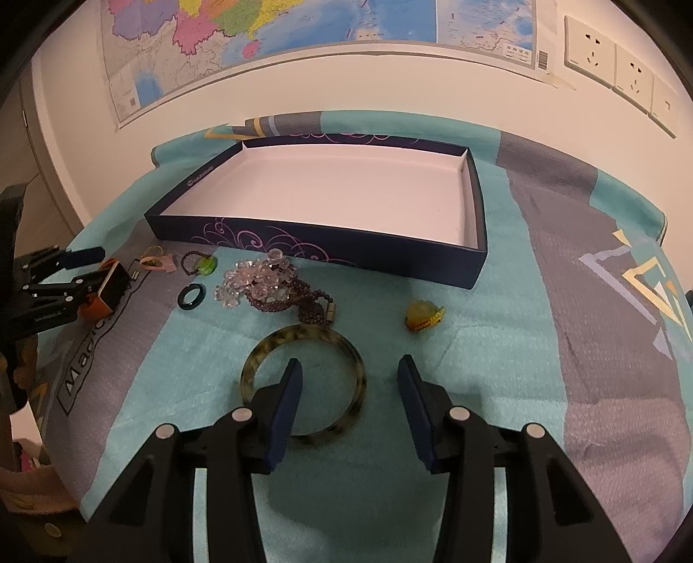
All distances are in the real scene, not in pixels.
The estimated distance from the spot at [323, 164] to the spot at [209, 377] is 0.255 m.
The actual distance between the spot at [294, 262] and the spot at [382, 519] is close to 0.161 m.
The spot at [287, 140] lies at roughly 0.293 m from the camera.
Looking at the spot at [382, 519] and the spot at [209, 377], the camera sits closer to the spot at [382, 519].
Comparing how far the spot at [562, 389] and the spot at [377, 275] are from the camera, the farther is the spot at [377, 275].
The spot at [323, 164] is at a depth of 0.279 m.
